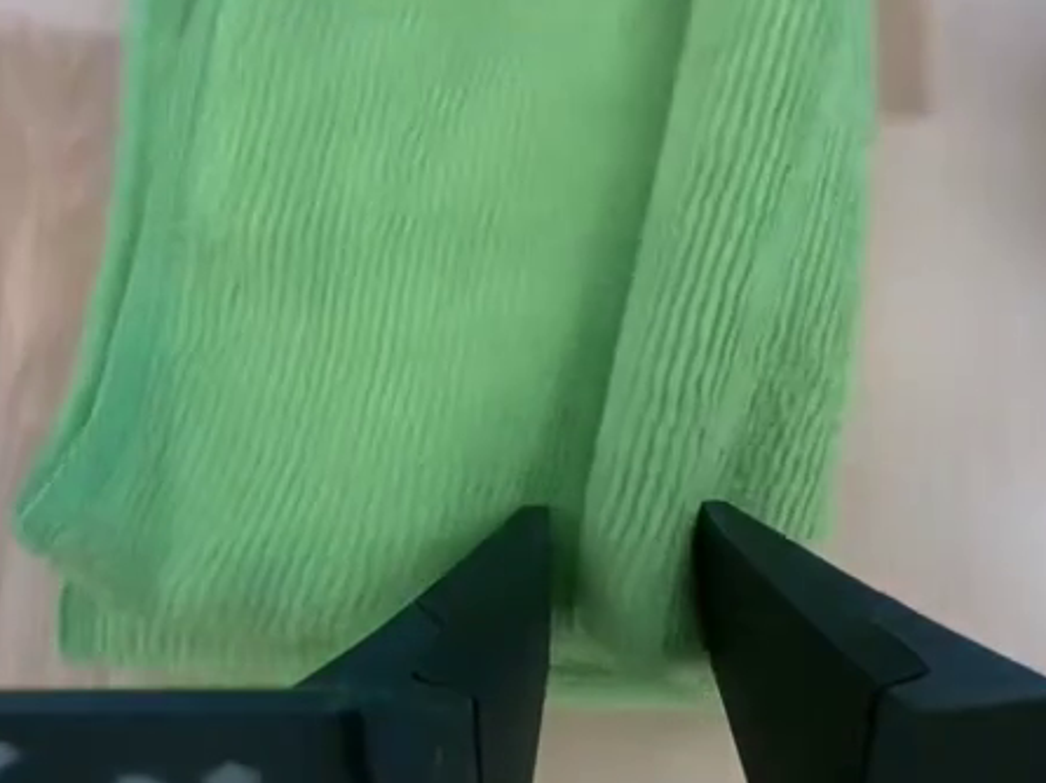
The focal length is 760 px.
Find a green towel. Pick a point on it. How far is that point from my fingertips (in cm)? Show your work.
Where the fingertips would meet: pixel (618, 539), depth ≈ 11.0 cm
Green towel: pixel (477, 294), depth ≈ 11.7 cm
Ahead = object depth - fingertip depth = 11.7 - 11.0 = 0.7 cm
Right of the fingertips ≈ -2.1 cm
Down from the fingertips ≈ -3.6 cm
Total distance = sqrt(ahead^2 + right^2 + down^2) = sqrt(0.7^2 + (-2.1)^2 + (-3.6)^2) = 4.2 cm
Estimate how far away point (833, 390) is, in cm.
12.1
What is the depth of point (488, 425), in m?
0.114
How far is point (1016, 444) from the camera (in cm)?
13.5
